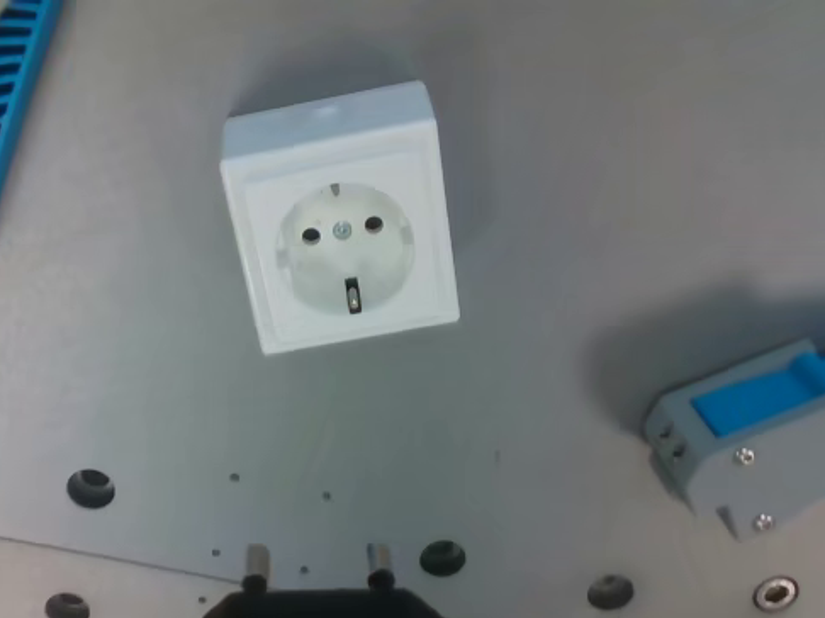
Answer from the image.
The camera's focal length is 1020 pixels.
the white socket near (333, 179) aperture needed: 6.0 cm.
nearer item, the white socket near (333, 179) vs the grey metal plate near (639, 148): The white socket.
